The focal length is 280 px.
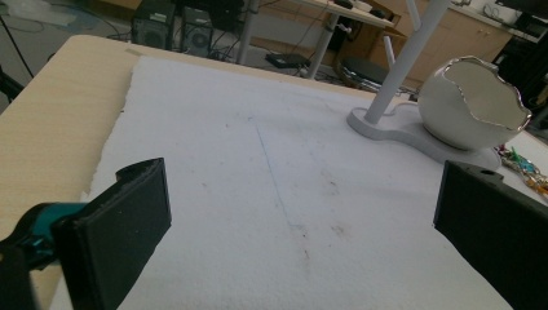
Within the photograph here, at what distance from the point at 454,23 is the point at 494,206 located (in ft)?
11.106

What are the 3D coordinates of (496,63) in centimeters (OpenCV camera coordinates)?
(252.3, -103.3, 315.2)

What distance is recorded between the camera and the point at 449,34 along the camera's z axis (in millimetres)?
2769

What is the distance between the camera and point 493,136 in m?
0.353

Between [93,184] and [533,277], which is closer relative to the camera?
[533,277]

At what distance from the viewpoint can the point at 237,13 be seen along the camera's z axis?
2499 millimetres

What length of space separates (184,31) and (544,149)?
1.548 m

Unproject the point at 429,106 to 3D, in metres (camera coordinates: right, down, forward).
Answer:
(0.216, -0.067, 0.389)

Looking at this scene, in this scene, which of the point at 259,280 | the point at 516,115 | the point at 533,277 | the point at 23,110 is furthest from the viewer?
the point at 516,115

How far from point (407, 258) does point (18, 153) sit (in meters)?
0.317

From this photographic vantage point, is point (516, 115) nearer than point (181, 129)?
No

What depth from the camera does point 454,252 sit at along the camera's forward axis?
0.808ft

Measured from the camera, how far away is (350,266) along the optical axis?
0.202m

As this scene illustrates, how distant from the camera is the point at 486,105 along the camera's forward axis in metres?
0.419

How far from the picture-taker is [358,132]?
37.1cm

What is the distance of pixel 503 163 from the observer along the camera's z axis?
44.1 cm

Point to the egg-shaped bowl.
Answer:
(474,102)

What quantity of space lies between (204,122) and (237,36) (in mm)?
2515
